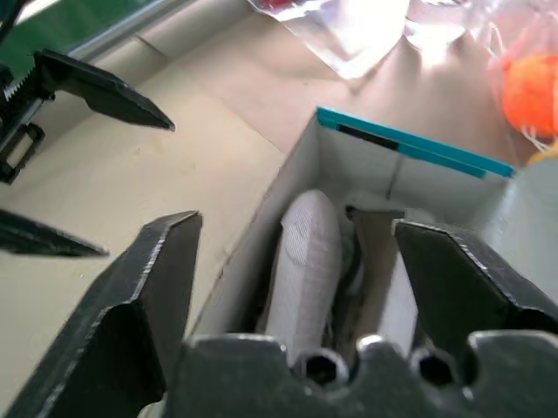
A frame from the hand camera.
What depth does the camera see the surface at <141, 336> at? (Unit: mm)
61 millimetres, roughly.
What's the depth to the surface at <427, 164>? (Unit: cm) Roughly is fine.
I'd estimate 21 centimetres.
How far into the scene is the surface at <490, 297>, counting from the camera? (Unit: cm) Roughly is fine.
I'd say 6 centimetres.
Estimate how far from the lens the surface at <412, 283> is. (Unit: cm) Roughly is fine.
9 centimetres.
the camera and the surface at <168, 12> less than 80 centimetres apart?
yes
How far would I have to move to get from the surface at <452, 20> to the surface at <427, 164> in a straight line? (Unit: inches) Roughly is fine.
~9 inches
